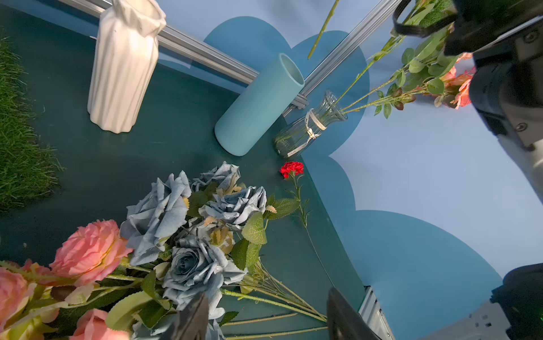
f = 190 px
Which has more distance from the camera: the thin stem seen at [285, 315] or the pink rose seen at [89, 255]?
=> The thin stem lies farther out.
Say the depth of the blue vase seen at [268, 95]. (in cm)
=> Close to 34.9 cm.
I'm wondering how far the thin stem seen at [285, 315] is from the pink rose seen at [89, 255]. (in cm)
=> Close to 33.4 cm.
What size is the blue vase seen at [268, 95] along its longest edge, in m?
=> 0.215 m, roughly.
